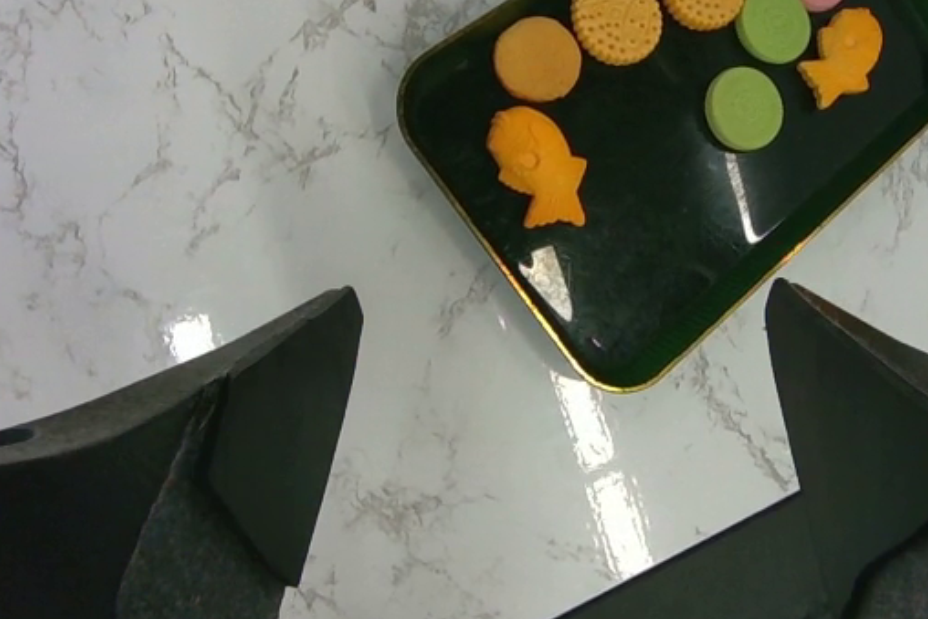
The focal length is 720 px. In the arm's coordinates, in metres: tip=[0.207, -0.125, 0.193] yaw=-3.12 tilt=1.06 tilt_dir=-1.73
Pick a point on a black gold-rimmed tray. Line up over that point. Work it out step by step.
Black gold-rimmed tray: at (693, 221)
Going straight down, the gripper lands at: (438, 315)
Offset right in the picture: about 0.128 m
Offset up in the picture: about 0.048 m
Picture right, in the arm's axes = (cos(yaw), sin(yaw)) = (cos(-3.12), sin(-3.12)) = (-1.000, -0.022)
Picture up, in the arm's axes = (-sin(yaw), cos(yaw)) = (0.022, -1.000)
Move = offset right * picture right + offset up * picture up = 0.128 * (-1.000, -0.022) + 0.048 * (0.022, -1.000) = (-0.127, -0.051) m
New position = tip + move = (0.207, -0.125) + (-0.127, -0.051) = (0.080, -0.176) m
Distance to move = sqrt((-0.127)^2 + (-0.051)^2) = 0.137 m
Already lined up (within 0.02 m)? 0.137 >= 0.02, so no
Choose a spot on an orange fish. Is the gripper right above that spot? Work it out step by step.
Orange fish: at (534, 157)
Going straight down, the gripper lands at: (438, 315)
Offset right in the picture: about 0.039 m
Offset up in the picture: about 0.071 m
Picture right, in the arm's axes = (cos(yaw), sin(yaw)) = (cos(-3.12), sin(-3.12)) = (-1.000, -0.022)
Picture up, in the arm's axes = (-sin(yaw), cos(yaw)) = (0.022, -1.000)
Move = offset right * picture right + offset up * picture up = 0.039 * (-1.000, -0.022) + 0.071 * (0.022, -1.000) = (-0.037, -0.072) m
New position = tip + move = (0.207, -0.125) + (-0.037, -0.072) = (0.170, -0.197) m
Distance to move = sqrt((-0.037)^2 + (-0.072)^2) = 0.081 m
Lined up (within 0.02 m)? 0.081 >= 0.02, so no
